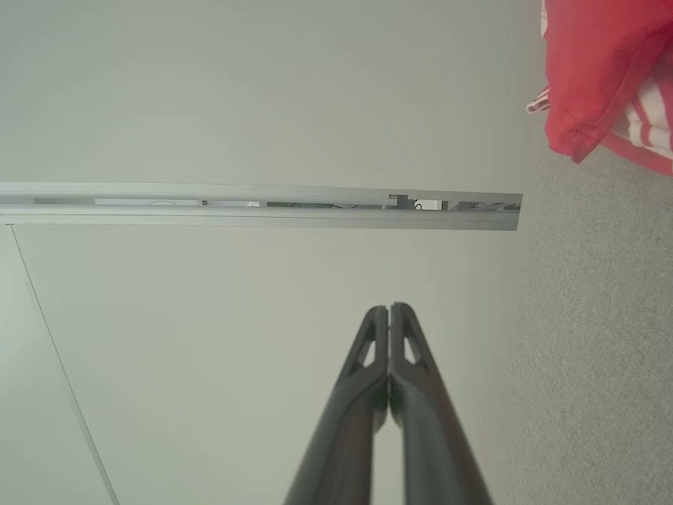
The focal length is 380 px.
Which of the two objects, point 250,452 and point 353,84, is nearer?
point 353,84

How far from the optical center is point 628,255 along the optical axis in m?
0.22

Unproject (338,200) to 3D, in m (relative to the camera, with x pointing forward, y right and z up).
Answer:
(0.728, 0.003, 0.097)

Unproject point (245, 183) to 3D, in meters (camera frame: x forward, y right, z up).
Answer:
(0.745, -0.167, 0.127)

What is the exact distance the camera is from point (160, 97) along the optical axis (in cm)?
71.0

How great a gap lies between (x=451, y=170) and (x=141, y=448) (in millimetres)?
949

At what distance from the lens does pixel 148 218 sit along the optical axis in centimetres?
76.8

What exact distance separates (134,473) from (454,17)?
47.23 inches

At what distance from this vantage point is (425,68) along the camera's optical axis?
2.085 ft

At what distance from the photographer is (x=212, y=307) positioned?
81.8 cm

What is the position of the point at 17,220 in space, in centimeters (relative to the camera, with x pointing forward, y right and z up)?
(78.9, -60.4, 5.9)

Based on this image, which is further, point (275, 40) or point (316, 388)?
point (316, 388)

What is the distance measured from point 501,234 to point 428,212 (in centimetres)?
14.4

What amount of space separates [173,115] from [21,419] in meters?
0.82

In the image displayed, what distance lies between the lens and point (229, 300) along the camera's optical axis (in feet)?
2.66

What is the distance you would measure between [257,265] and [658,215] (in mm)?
684

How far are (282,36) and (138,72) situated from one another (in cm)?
25.2

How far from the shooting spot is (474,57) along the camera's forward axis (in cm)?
61.6

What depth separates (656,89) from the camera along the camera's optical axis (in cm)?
18.0

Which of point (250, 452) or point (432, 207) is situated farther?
point (250, 452)

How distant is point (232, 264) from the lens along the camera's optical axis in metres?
0.79
